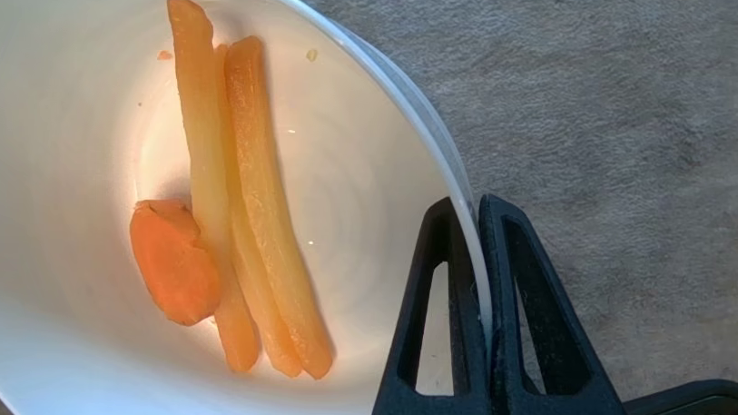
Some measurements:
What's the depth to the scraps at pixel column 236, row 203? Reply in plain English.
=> It's roughly 13.8 cm from the lens.
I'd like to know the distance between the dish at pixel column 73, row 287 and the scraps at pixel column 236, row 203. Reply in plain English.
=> That's roughly 4.8 cm.
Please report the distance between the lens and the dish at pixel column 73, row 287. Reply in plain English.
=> About 15.0 cm from the camera.
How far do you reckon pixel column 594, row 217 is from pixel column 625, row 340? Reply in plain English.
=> That's roughly 17.6 cm.
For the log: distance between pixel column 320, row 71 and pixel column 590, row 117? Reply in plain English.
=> Best guess: 62.5 cm.
